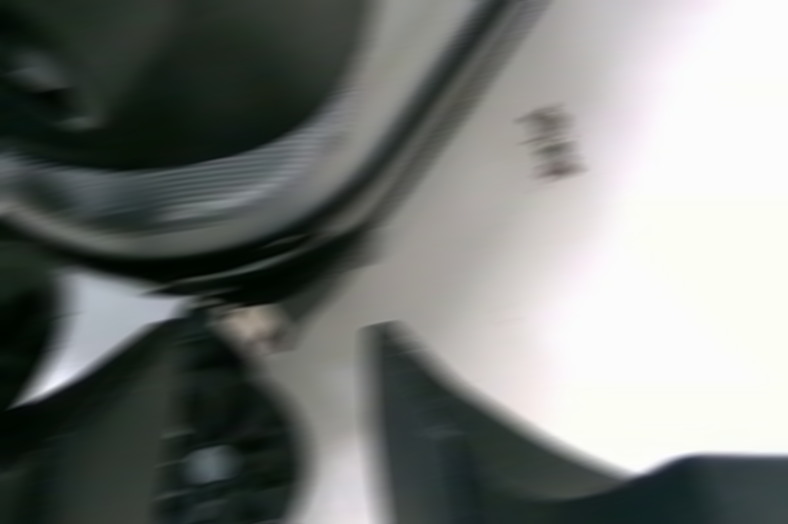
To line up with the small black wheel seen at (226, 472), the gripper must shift left.
